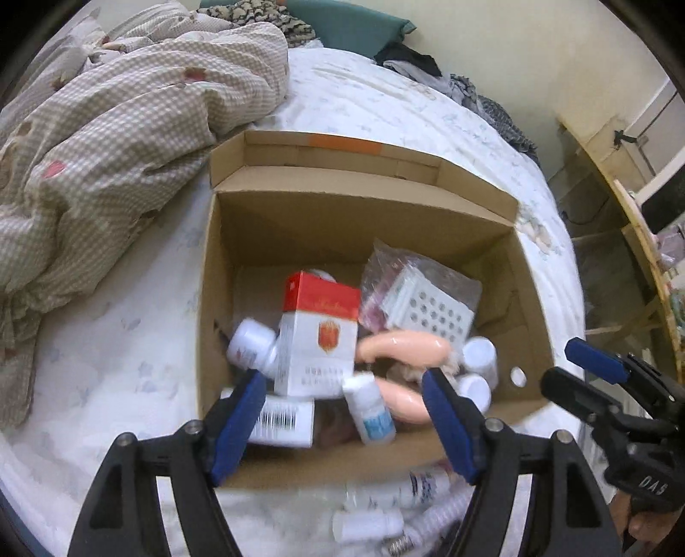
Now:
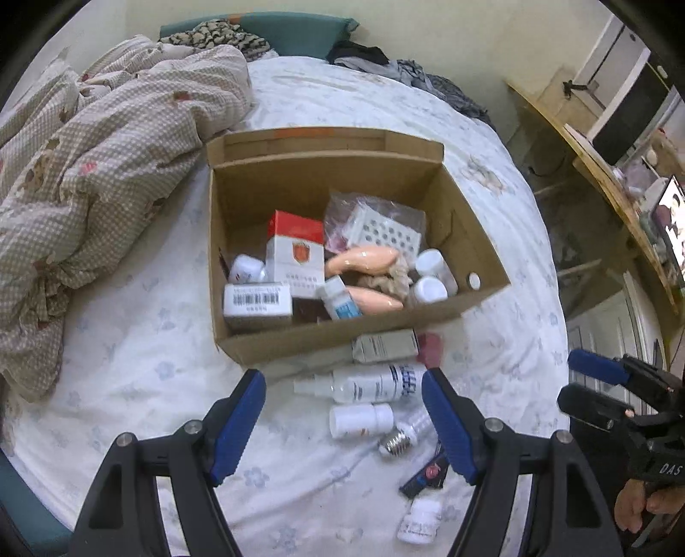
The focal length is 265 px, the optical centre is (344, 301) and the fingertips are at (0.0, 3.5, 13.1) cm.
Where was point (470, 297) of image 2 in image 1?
[519, 406]
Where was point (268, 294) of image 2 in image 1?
[281, 415]
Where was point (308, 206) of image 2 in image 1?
[342, 258]
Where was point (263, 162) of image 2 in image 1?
[288, 191]
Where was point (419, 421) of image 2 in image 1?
[428, 527]
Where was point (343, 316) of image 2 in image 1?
[373, 431]
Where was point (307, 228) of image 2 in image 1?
[339, 299]
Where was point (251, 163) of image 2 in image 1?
[270, 192]
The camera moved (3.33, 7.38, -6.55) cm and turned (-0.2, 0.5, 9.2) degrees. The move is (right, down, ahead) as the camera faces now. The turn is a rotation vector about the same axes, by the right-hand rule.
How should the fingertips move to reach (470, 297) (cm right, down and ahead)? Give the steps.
Match in image 1: (519, 406)
Lens distortion: too large to triangulate
Estimated depth ≈ 23.4 cm
Right of the camera ≈ 12.2 cm
Down from the camera ≈ -0.5 cm
Offset = (right, down, depth) - fingertips = (12.2, -0.5, 23.4) - (0.0, 3.5, 13.1) = (12.2, -4.0, 10.3) cm
Between the fingers? no
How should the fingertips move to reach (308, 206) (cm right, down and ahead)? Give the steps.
Match in image 1: (342, 258)
Lens distortion: too large to triangulate
Estimated depth ≈ 31.4 cm
Right of the camera ≈ -4.5 cm
Down from the camera ≈ -11.9 cm
Offset = (right, down, depth) - fingertips = (-4.5, -11.9, 31.4) - (0.0, 3.5, 13.1) = (-4.5, -15.4, 18.3) cm
Between the fingers? no
